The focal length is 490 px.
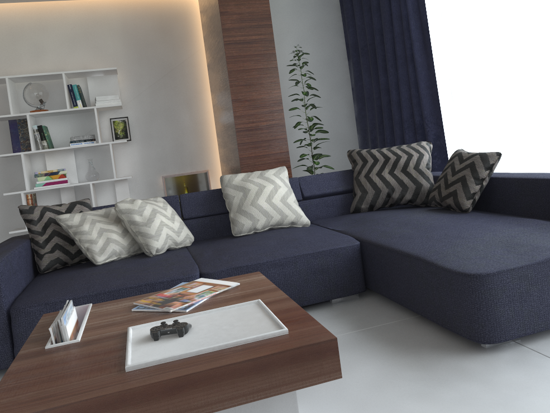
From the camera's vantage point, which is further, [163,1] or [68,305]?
[163,1]

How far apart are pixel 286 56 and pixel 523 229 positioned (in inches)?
147

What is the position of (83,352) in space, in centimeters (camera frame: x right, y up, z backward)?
(-52, -39, -137)

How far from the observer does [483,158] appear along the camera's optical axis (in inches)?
109

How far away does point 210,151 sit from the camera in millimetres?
5330

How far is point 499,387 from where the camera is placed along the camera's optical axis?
158 cm

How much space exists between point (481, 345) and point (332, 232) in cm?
111

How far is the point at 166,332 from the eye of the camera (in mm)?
1371

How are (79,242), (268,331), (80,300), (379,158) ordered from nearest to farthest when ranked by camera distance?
(268,331) → (80,300) → (79,242) → (379,158)

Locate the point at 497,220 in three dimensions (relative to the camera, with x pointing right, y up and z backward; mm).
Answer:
(1102, -67, -2463)

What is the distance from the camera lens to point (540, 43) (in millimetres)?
3075

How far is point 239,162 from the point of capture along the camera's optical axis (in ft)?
13.9

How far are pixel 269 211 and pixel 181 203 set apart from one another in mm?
590

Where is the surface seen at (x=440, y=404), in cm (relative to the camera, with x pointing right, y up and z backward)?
(49, -58, -153)

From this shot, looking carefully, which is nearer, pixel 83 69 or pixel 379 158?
pixel 379 158

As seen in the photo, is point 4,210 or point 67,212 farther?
point 4,210

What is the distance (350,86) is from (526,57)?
2.52 metres

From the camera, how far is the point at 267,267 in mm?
2408

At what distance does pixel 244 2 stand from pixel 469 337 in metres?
3.36

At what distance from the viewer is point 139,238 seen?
276 centimetres

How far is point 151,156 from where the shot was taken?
5168 millimetres

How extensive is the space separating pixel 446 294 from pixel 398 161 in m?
1.54

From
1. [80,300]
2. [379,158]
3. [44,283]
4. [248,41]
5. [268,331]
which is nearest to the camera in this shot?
[268,331]
